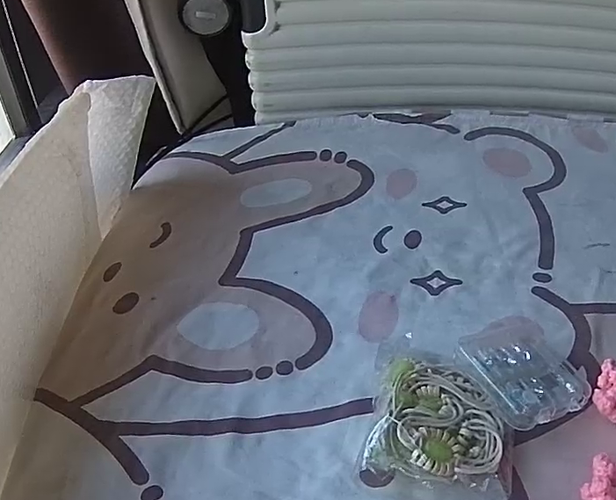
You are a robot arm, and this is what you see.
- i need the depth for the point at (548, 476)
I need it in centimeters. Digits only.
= 31.3
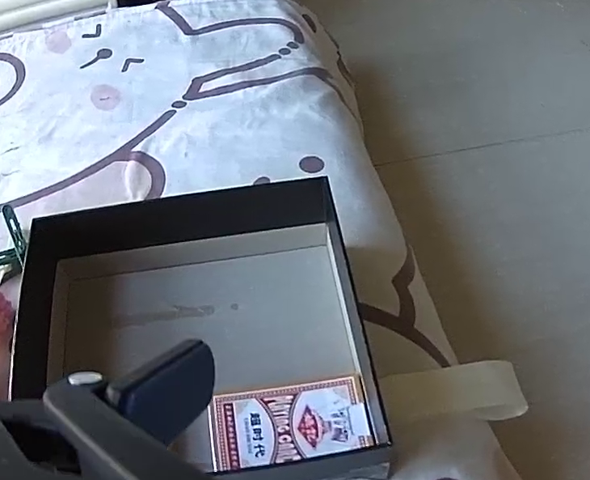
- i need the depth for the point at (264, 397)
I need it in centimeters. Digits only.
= 33.3
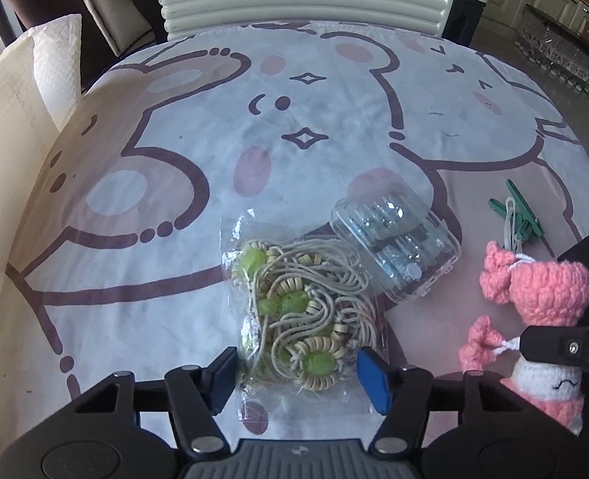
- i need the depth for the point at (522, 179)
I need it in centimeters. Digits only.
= 22.4
